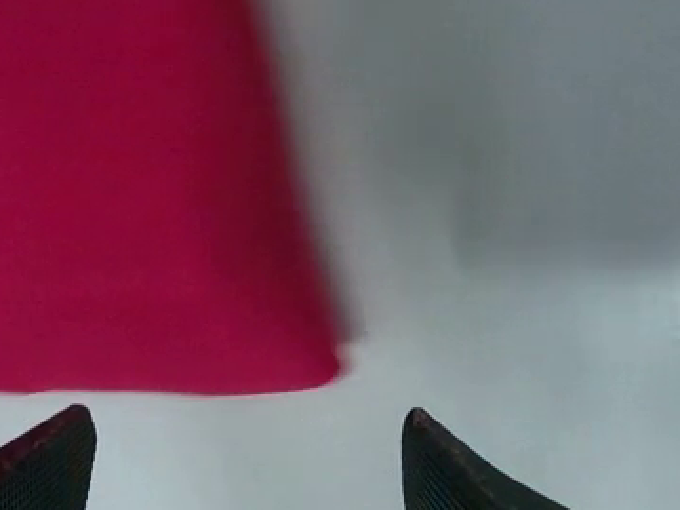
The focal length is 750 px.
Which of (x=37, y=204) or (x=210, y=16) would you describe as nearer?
(x=210, y=16)

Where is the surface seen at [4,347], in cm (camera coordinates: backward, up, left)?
(-26.4, -3.4, 12.4)

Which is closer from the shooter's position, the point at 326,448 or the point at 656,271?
the point at 656,271

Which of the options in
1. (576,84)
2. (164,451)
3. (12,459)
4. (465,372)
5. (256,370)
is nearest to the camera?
(12,459)

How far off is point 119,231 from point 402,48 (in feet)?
0.32

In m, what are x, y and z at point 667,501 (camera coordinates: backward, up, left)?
(-0.192, -0.063, -0.084)

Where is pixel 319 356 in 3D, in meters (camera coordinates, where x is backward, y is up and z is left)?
(-0.215, -0.029, 0.006)

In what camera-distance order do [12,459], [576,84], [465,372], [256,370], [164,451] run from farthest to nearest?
1. [164,451]
2. [256,370]
3. [465,372]
4. [576,84]
5. [12,459]

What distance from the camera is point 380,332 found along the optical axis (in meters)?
0.21

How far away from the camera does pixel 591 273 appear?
0.579 ft

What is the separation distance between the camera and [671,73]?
0.506ft

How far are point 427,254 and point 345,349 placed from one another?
0.04m

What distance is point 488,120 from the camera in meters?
0.17

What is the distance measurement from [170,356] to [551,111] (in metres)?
0.14

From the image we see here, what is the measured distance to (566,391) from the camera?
7.52 inches

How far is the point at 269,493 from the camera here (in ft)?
0.83

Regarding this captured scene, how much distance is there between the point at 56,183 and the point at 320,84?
8.8 centimetres

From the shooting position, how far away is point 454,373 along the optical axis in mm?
202

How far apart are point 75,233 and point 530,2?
14.2cm

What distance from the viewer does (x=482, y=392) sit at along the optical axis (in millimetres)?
201

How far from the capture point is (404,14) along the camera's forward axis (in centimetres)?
16.9
